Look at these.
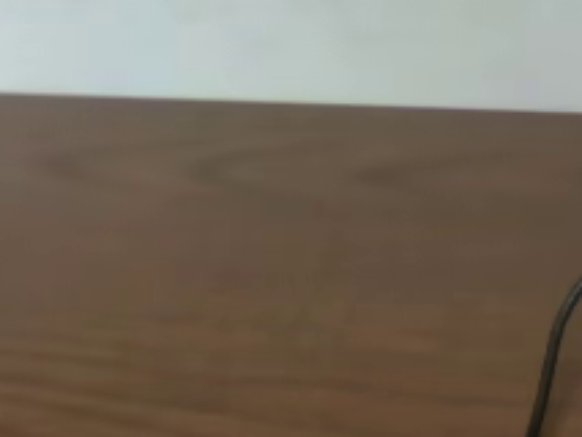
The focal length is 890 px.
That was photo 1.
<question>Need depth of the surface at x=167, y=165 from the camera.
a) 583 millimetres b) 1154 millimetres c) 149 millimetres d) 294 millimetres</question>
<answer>a</answer>
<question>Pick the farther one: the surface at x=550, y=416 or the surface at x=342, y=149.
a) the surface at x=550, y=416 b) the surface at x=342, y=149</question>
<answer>b</answer>
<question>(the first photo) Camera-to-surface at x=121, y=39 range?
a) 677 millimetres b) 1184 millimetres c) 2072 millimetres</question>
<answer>a</answer>
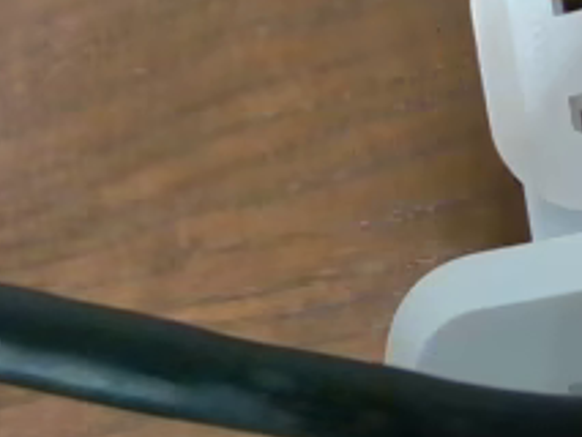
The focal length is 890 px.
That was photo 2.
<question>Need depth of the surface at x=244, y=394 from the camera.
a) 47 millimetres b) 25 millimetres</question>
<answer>a</answer>
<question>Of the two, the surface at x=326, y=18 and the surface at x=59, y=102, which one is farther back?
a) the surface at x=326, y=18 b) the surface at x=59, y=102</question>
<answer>b</answer>
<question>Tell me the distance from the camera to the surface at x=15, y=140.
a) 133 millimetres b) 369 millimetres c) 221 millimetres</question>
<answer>c</answer>
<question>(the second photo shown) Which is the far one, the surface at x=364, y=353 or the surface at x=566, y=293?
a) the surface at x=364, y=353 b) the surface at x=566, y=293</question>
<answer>a</answer>
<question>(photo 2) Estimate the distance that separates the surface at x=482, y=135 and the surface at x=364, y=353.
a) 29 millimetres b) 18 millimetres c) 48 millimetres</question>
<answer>c</answer>
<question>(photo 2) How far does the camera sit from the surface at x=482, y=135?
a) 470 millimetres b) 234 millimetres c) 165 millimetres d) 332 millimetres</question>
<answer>c</answer>
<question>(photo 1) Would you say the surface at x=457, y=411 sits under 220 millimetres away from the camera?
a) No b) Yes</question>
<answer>a</answer>
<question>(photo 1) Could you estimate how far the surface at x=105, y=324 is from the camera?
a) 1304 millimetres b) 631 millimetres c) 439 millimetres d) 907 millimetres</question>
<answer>c</answer>
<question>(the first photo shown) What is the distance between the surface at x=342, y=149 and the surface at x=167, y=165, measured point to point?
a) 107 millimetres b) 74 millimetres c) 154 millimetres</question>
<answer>a</answer>
